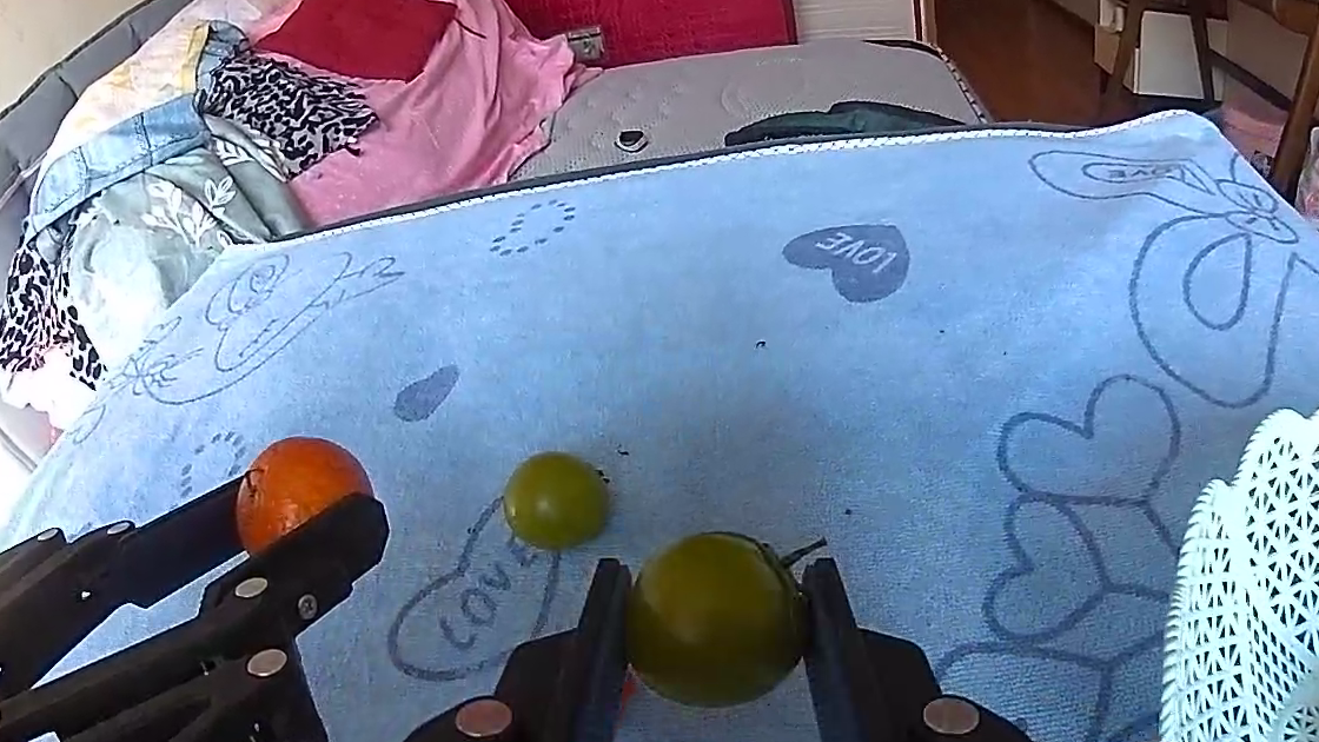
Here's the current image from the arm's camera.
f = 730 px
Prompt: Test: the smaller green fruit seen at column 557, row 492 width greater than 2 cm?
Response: Yes

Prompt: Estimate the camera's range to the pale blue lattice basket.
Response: 15.4 cm or so.

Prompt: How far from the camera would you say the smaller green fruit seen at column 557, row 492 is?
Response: Depth: 23.2 cm.

